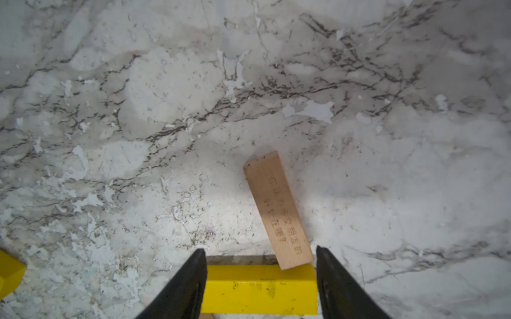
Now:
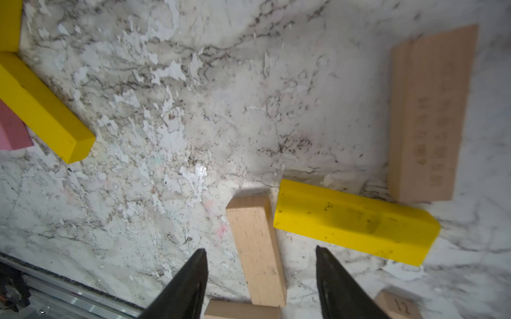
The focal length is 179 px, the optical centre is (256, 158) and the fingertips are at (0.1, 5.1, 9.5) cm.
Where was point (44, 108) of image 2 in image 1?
out of view
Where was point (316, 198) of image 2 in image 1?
[225, 282]
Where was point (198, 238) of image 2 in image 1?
out of view
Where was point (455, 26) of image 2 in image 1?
[274, 148]
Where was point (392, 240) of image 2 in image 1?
[289, 299]
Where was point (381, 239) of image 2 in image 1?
[281, 300]
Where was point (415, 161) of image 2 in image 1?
[279, 240]
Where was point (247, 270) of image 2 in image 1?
out of view
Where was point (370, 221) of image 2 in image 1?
[269, 289]
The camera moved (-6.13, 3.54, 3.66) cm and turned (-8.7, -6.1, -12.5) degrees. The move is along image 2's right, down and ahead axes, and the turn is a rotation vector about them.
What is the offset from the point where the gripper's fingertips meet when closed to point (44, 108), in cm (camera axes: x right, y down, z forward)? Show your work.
In image 1: out of view, so can't triangulate
Depth ≈ 13.8 cm
Right of the camera ≈ -16.4 cm
Down from the camera ≈ -3.6 cm
Offset = (right, down, depth) − fingertips = (-16.4, -3.6, 13.8) − (0.1, 5.1, 9.5) = (-16.5, -8.7, 4.3) cm
Is that point where the fingertips would close? no
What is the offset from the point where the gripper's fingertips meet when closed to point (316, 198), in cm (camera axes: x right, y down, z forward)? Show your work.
In image 1: (225, 282)
Lens distortion: small
Without the rotation = (225, 282) rotated by (8.7, 6.1, 12.5) degrees = (225, 237)
Parallax in x = 225 − 316 = -91 px
Pixels from centre = 225 − 256 = -31 px
Depth = (focal length × move right − pixels from centre × move ahead) ÷ parallax = (179 × (-6.13) − (-31) × 3.66) ÷ (-91) = (-1097.27 − (-113.46)) ÷ (-91) = -983.81 ÷ (-91) = 10.8 cm
Right of the camera = (x − centre x) × depth ÷ focal length = (316 − 256) × 10.8 ÷ 179 = 3.6 cm
Down from the camera = (y − centre y) × depth ÷ focal length = (198 − 158) × 10.8 ÷ 179 = 2.4 cm
Offset = (right, down, depth) − fingertips = (3.6, 2.4, 10.8) − (0.1, 5.1, 9.5) = (3.5, -2.7, 1.3) cm
Is that point where the fingertips would close? no
